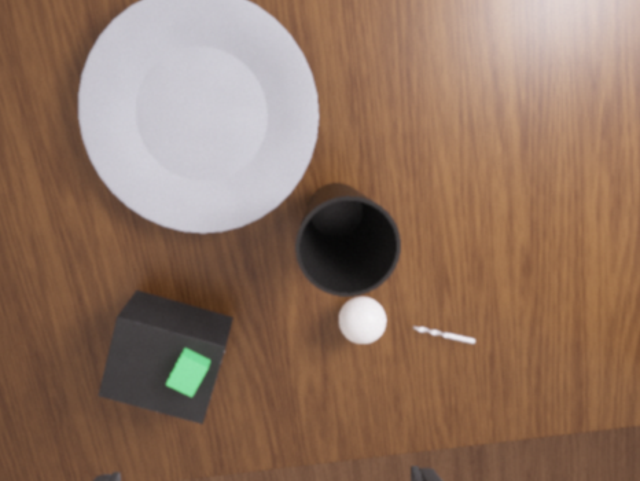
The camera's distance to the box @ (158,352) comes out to 46.8 centimetres.
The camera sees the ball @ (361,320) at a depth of 49.1 centimetres.
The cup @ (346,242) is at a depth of 49.1 centimetres.
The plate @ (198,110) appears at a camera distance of 46.7 centimetres.
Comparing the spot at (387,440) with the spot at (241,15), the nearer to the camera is the spot at (241,15).
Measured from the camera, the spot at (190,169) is 48.2 centimetres away.
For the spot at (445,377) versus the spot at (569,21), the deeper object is the spot at (445,377).
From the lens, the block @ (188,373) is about 46.0 centimetres away.
